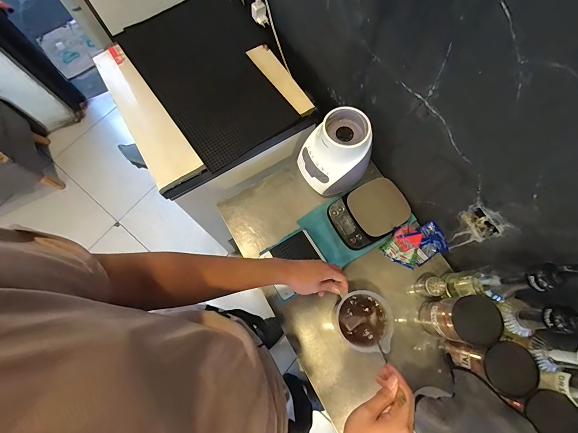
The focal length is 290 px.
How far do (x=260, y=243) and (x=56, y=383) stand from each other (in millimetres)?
630

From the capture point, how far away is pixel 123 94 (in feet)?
3.361

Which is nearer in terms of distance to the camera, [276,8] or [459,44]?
[459,44]

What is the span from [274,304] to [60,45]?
2.293 metres

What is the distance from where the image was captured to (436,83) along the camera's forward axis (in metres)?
0.510

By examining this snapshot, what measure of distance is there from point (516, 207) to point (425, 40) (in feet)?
1.060

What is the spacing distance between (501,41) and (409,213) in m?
0.435

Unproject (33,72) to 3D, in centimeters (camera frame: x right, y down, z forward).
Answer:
(-128.0, -72.2, 145.8)

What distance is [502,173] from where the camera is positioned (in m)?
0.480

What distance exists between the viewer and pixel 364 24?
1.974 feet

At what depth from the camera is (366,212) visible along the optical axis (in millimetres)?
785

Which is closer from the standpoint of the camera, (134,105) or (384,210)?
(384,210)

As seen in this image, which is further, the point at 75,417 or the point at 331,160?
the point at 331,160

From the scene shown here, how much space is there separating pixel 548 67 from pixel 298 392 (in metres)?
1.304

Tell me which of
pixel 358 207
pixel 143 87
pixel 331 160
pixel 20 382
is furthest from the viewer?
pixel 143 87

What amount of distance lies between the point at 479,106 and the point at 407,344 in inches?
25.27

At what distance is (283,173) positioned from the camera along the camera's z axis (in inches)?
32.61

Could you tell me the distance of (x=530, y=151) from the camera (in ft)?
1.369

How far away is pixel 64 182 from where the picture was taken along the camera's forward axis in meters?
1.603

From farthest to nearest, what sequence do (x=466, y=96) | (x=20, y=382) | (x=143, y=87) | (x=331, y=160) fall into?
(x=143, y=87)
(x=331, y=160)
(x=466, y=96)
(x=20, y=382)

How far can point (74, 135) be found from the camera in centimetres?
176.9

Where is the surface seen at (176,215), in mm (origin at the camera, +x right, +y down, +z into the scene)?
(-635, -8, 1643)

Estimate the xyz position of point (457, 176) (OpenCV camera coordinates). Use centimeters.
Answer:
(33.8, -8.0, 58.1)
